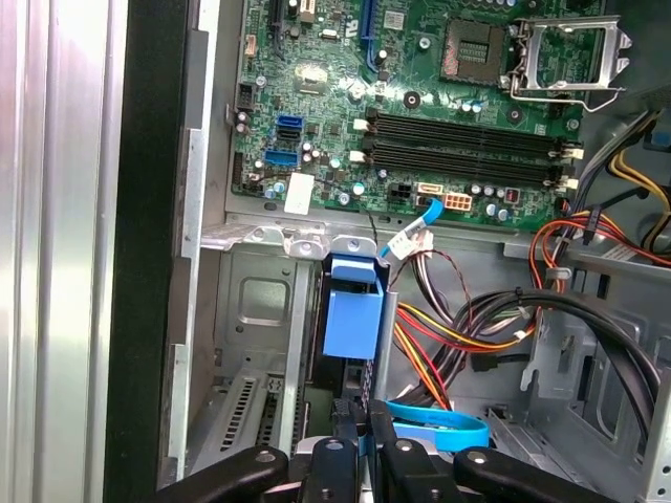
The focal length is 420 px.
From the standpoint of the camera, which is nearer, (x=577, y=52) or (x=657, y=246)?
(x=577, y=52)

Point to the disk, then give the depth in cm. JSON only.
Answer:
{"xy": [352, 315], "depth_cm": 16.2}

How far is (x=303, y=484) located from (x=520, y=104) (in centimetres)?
29.0

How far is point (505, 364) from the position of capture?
33.0 cm

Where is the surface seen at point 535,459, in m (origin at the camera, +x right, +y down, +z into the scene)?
(0.132, 0.134, 0.271)

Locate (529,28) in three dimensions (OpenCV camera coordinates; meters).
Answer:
(0.134, -0.157, 0.282)

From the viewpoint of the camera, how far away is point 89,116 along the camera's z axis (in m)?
0.30

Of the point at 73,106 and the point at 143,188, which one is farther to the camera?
the point at 73,106

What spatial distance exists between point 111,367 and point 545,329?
25.1cm

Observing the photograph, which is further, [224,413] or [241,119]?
[241,119]

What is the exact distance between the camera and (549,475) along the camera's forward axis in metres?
0.10

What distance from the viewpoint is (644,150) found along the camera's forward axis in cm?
31.0

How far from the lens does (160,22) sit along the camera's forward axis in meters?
0.13

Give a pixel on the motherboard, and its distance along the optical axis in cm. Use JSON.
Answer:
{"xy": [440, 106], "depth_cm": 28.9}

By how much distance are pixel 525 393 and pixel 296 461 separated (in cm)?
28.3

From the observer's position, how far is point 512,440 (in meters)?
0.28

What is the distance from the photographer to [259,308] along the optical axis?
1.035ft

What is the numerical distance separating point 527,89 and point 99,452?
0.43 m

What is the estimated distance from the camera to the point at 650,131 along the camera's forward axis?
30.8 cm
